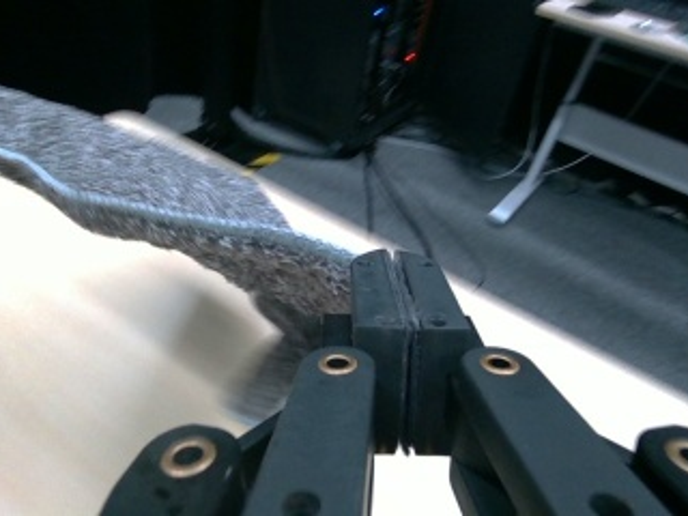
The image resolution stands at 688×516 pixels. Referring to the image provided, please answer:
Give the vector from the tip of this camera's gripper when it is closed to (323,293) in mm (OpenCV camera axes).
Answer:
(-17, 5, 38)

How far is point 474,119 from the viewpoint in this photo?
5.976 feet

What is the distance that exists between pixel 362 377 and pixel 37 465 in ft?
1.115

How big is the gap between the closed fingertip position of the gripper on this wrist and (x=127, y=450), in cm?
29.6

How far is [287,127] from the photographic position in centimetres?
196.0

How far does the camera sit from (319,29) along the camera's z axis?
163.1 centimetres

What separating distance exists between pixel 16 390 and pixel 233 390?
157 mm

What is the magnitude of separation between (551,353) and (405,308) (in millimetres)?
425

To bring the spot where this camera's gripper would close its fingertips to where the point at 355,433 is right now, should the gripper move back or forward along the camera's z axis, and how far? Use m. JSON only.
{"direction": "back", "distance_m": 0.056}

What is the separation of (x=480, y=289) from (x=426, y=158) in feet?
2.635

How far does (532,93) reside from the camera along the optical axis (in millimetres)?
1892

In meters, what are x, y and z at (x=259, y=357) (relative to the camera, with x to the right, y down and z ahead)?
(-0.072, 0.085, 0.399)

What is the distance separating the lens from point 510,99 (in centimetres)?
163.3

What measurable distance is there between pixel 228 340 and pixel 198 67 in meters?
1.671

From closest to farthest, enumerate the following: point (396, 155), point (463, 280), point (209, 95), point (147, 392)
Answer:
point (147, 392) < point (463, 280) < point (209, 95) < point (396, 155)

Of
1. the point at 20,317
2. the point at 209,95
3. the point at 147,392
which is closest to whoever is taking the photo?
the point at 147,392

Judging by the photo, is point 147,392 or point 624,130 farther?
point 624,130

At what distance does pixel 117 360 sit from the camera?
0.377m

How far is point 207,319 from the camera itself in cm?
42.2

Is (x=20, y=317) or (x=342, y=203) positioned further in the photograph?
(x=342, y=203)

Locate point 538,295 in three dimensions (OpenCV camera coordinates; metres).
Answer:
(0.628, 0.121, 1.497)

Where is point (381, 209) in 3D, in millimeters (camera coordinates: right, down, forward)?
(139, -178, 1719)

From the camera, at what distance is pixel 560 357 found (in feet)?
1.484

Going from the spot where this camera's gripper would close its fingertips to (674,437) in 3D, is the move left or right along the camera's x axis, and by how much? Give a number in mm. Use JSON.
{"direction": "right", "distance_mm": 31}

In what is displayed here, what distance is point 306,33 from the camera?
166.0 centimetres

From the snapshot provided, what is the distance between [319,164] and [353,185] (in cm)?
18.5

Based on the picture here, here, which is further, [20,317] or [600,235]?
[600,235]
